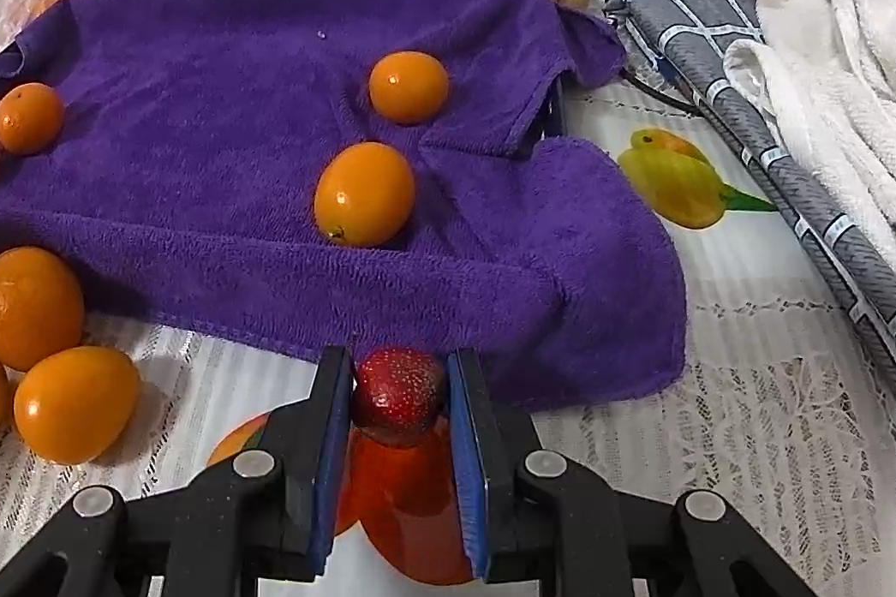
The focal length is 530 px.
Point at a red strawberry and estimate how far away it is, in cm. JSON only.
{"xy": [399, 383], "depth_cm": 10.1}
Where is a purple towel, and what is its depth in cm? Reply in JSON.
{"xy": [214, 97], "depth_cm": 24.4}
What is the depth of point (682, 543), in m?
0.06
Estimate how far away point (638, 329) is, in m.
0.13
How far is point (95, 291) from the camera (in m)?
0.16
